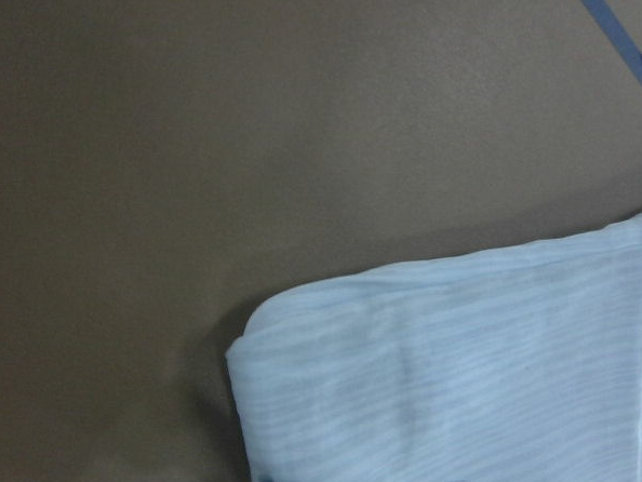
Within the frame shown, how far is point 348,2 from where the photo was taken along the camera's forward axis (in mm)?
165

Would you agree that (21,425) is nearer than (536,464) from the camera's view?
Yes

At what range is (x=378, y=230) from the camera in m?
0.176

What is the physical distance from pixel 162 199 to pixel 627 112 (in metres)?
0.205

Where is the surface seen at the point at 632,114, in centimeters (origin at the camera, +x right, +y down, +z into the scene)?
(14.2, -5.8, 22.6)

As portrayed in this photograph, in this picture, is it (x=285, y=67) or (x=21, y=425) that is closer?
(x=21, y=425)

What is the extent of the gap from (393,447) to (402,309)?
4.9 cm

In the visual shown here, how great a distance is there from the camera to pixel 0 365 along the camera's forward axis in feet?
0.434

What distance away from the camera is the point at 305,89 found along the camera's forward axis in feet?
0.528

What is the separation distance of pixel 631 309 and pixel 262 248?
0.171 meters

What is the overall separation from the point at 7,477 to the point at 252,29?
0.144 m

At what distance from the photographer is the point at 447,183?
0.187m

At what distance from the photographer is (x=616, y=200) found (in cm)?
22.6

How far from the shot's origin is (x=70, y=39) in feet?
0.437

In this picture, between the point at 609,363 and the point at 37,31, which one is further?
the point at 609,363

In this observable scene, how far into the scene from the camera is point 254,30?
6.02 inches

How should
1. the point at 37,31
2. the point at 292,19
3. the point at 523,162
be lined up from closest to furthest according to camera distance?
the point at 37,31 < the point at 292,19 < the point at 523,162

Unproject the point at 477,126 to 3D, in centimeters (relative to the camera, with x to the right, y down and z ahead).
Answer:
(5.9, -4.3, 19.0)

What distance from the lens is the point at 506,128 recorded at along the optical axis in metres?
0.196

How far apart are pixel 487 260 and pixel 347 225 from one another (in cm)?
5.7

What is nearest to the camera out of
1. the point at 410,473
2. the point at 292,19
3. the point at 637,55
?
the point at 292,19

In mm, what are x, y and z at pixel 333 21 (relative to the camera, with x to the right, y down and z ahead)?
(4, -72, 163)

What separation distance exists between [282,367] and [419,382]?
5.5cm
